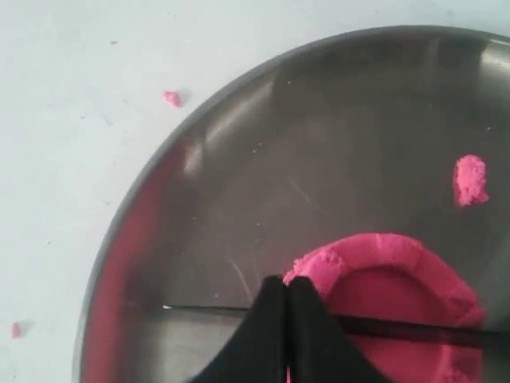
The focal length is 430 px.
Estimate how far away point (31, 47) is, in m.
0.205
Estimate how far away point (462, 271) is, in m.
0.174
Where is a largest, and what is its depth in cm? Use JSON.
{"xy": [470, 180], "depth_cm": 18.6}
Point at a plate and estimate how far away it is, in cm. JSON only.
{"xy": [266, 159], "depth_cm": 18.7}
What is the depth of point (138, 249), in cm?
16.9
